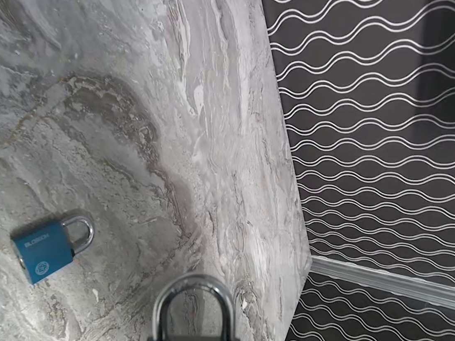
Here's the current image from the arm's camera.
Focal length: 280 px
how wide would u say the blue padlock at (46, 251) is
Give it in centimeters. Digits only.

3.6

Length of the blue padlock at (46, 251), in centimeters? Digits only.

6.5

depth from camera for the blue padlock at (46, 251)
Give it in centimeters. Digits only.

21.5

